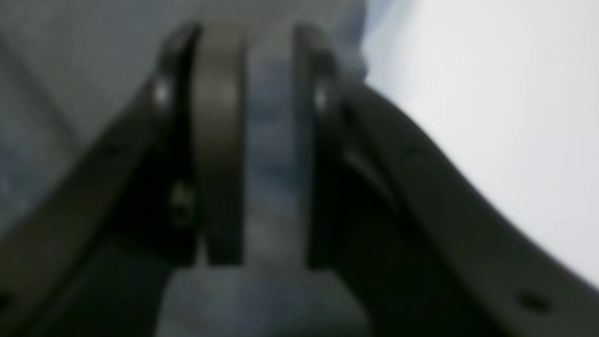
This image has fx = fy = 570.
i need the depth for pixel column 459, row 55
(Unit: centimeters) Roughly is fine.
Somewhere near 21 centimeters.

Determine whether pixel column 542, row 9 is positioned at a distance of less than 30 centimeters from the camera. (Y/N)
Y

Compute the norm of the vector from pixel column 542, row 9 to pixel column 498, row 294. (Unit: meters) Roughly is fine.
Roughly 0.20 meters in a straight line.

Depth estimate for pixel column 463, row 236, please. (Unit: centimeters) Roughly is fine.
I'd say 7 centimeters.

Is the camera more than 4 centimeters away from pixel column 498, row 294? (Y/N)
Y

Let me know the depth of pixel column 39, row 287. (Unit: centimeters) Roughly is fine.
It's about 6 centimeters away.

